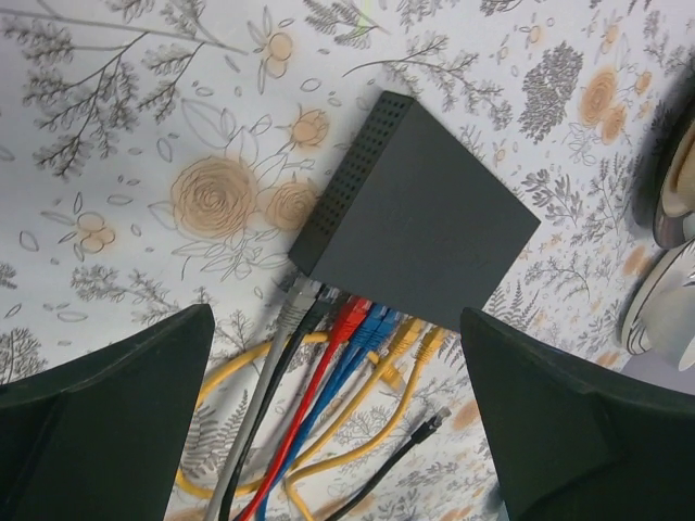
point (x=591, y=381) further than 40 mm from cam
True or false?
true
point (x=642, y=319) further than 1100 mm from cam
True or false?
false
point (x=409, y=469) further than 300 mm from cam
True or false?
true
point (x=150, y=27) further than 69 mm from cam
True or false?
true
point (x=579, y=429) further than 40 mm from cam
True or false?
true
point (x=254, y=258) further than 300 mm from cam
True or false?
false
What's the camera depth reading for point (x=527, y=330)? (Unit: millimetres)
about 426 mm
